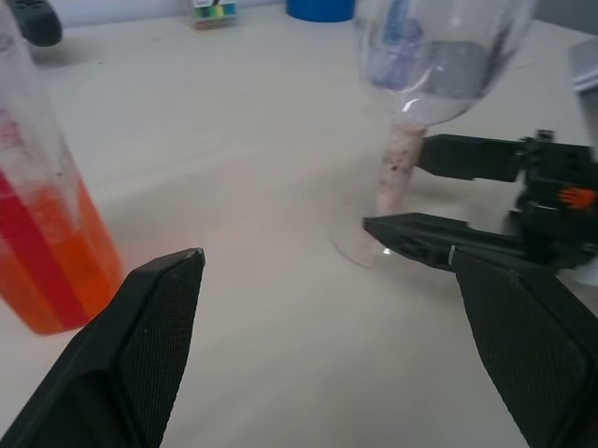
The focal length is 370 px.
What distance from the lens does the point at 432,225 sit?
17.6 cm

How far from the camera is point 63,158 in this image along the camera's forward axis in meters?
0.145

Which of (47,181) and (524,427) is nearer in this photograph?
(524,427)

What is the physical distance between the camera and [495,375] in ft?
0.268

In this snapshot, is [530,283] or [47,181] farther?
[47,181]

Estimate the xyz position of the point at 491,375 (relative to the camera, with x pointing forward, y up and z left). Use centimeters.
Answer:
(8.3, -3.4, -4.3)

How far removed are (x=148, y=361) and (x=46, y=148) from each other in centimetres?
10.8

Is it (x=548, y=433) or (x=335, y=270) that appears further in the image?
(x=335, y=270)

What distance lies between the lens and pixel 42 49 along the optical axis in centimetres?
45.1

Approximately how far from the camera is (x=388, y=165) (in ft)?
0.645

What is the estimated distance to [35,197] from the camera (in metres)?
0.135

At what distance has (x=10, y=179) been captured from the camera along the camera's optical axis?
0.128 meters

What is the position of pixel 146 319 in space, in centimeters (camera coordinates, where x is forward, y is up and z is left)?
(6.7, -1.7, 2.8)

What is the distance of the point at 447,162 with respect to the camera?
234mm

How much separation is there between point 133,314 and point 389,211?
6.85 inches

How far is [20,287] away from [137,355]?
12.9 centimetres

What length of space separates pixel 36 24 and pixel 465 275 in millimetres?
489

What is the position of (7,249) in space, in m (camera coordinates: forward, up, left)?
(0.141, -0.009, 0.113)

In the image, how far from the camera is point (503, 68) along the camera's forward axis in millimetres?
145

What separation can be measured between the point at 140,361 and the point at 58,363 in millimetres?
13

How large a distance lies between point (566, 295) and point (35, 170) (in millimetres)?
161

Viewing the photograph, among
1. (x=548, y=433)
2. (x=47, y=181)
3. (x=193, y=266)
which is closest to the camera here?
(x=548, y=433)

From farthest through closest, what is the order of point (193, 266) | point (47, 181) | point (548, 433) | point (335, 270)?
point (335, 270) > point (47, 181) > point (193, 266) > point (548, 433)
